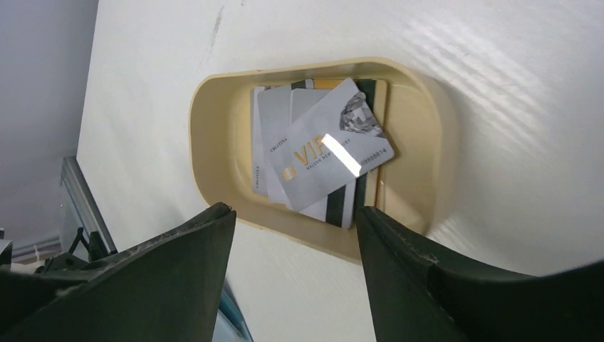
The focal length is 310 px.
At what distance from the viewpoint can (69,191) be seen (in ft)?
2.09

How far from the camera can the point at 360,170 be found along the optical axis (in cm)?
18.8

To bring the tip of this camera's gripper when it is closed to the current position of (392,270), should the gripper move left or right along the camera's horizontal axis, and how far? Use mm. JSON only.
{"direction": "right", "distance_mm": 31}

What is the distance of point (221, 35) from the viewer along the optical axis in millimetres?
267

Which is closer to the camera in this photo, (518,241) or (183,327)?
(183,327)

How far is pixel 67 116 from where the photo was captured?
23.04 inches

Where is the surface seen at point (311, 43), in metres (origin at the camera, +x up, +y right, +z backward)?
(0.086, 0.008, -0.208)

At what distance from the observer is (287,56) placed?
22.4cm

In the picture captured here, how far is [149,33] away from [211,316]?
0.34 m

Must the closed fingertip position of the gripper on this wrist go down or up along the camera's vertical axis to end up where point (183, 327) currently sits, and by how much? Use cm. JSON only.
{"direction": "down", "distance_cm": 2.6}

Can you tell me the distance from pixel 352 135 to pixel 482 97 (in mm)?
70

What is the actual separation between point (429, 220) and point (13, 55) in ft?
2.07

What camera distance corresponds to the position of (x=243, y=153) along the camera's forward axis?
0.26 m

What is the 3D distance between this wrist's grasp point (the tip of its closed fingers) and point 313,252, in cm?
10.0

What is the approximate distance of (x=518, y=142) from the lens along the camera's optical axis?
0.469ft

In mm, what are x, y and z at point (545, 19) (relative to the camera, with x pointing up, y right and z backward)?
(64, 106, -130)

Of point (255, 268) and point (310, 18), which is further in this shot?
point (255, 268)

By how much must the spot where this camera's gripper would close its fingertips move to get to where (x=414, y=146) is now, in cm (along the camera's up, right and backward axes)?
(3.1, 6.6, -2.1)

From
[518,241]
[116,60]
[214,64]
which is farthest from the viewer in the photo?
[116,60]

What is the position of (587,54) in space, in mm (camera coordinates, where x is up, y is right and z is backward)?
(47, 117, -124)

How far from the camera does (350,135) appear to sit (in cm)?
18.9

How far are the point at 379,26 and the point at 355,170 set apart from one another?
0.09 meters

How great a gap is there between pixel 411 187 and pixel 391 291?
92 millimetres

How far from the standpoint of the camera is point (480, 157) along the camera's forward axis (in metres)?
0.15

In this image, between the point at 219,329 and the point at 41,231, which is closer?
the point at 219,329

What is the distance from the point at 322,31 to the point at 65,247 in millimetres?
830

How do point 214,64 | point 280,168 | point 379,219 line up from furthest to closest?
1. point 214,64
2. point 280,168
3. point 379,219
